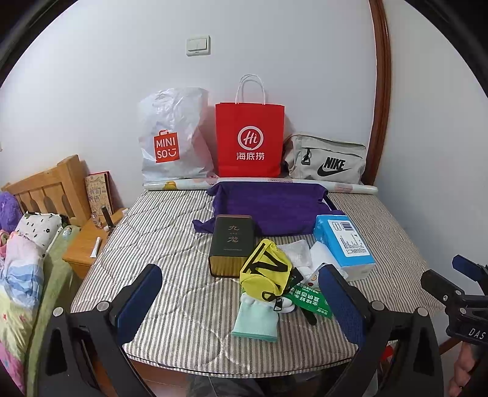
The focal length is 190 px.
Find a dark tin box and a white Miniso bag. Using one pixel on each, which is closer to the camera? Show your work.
Dark tin box: at (232, 244), depth ≈ 32.5 cm
White Miniso bag: at (174, 137), depth ≈ 52.3 cm
Depths: 32.5 < 52.3
Closer: dark tin box
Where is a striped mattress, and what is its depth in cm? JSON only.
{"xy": [171, 232], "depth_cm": 44.2}
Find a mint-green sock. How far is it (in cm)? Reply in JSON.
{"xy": [256, 321], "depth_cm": 25.3}
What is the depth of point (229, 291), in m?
0.32
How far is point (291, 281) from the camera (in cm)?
28.0
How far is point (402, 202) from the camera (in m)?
0.57
